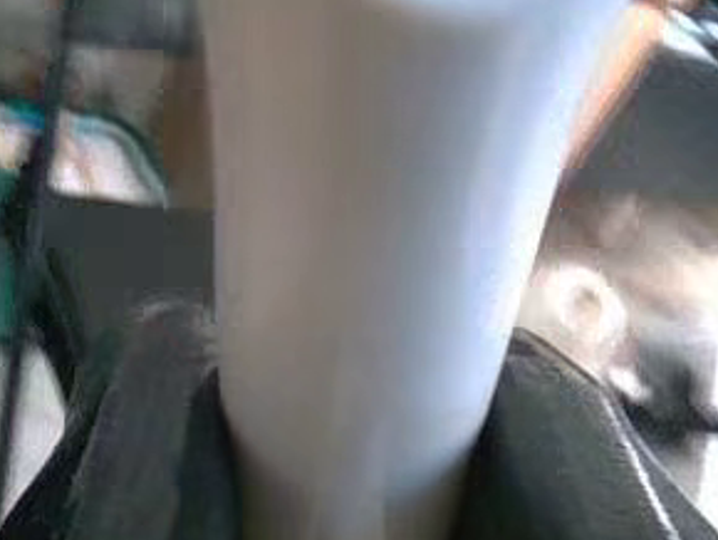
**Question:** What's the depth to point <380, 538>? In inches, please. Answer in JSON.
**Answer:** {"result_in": 3}

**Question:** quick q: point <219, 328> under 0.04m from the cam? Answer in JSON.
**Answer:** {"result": false}

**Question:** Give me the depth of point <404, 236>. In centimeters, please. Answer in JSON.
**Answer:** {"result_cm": 6}

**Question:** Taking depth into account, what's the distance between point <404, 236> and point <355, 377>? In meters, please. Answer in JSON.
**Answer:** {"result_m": 0.01}

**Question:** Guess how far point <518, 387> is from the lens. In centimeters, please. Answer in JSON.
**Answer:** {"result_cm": 8}

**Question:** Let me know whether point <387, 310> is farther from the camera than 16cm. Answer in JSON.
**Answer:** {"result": false}

